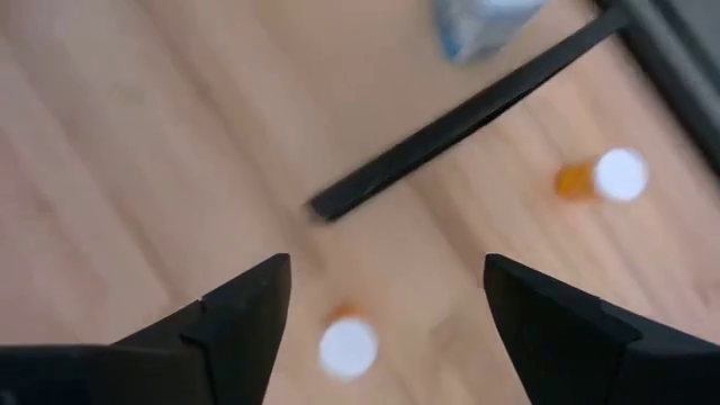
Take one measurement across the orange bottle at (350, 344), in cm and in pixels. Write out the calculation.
Physical size ~ 4.6 cm
Opposite edges: (324, 331), (376, 357)
Size in the image = sqrt((376 - 324)**2 + (357 - 331)**2) = 58 px
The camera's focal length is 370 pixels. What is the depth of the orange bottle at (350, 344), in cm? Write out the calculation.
Distance from the camera = focal length * physical size / size in the image = 370 * 4.6 / 58 = 29.3 cm
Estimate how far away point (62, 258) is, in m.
0.34
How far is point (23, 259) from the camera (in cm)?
34.0
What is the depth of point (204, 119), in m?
0.36
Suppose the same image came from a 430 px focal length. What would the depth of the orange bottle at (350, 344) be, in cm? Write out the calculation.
Distance from the camera = focal length * physical size / size in the image = 430 * 4.6 / 58 = 34.1 cm
